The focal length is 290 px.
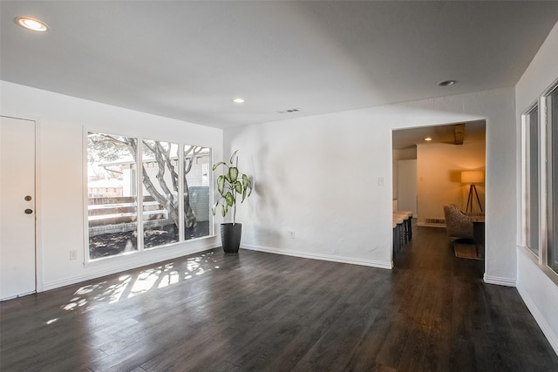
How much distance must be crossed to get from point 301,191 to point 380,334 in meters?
2.92

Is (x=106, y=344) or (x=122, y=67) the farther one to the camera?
(x=122, y=67)

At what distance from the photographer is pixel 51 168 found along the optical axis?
11.5 ft

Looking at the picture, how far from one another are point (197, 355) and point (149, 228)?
2.99 meters

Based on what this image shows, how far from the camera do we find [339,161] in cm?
460

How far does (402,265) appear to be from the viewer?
431cm

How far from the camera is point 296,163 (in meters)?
5.05

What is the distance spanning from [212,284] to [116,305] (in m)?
1.04

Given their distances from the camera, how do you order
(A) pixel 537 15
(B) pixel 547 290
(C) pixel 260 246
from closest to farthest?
(A) pixel 537 15
(B) pixel 547 290
(C) pixel 260 246

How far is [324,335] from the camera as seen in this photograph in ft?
7.64

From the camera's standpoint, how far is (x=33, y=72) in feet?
9.46

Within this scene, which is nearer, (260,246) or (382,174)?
(382,174)

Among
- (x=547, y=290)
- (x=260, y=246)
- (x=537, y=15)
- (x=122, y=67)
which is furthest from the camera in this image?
(x=260, y=246)

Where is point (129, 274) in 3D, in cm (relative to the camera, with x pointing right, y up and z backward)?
(-208, -124, -401)

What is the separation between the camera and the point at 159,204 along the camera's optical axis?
4.77 meters

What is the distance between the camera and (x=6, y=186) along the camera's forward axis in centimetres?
318

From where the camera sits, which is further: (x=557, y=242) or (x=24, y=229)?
(x=24, y=229)

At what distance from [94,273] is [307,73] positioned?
12.4 ft

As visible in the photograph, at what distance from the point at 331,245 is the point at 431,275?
1.46m

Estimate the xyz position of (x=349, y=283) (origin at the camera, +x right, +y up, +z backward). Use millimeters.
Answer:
(867, -1207, -3555)

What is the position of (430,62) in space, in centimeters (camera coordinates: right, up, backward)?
(143, 117, -272)

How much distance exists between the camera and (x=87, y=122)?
3.84m

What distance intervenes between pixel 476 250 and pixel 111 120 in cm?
629
